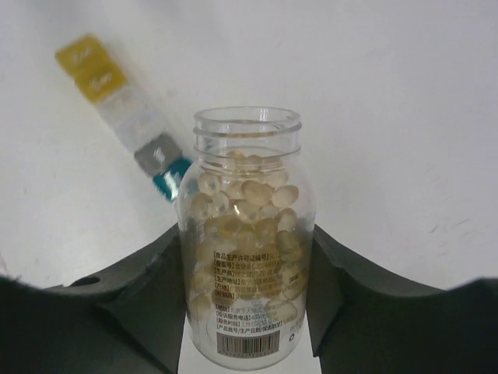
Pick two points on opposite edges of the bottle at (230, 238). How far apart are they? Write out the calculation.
True size ≈ 4.8 cm
Edges: (180, 238), (311, 238)
Apparent size = 311 − 180 = 131 px
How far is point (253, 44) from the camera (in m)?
0.33
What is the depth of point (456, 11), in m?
0.38
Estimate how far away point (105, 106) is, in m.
0.28
